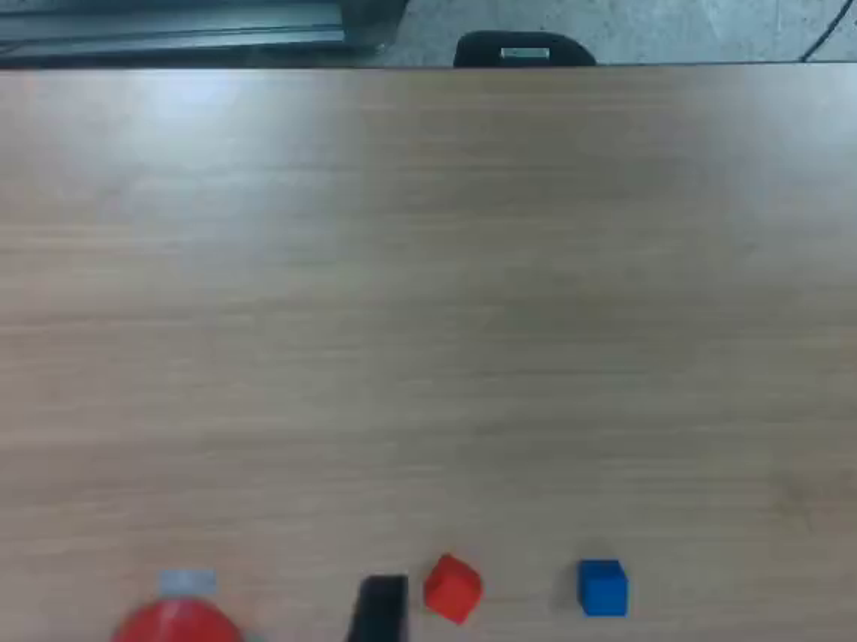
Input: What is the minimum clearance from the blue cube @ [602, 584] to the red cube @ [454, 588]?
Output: about 6.3 cm
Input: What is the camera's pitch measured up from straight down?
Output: about 12°
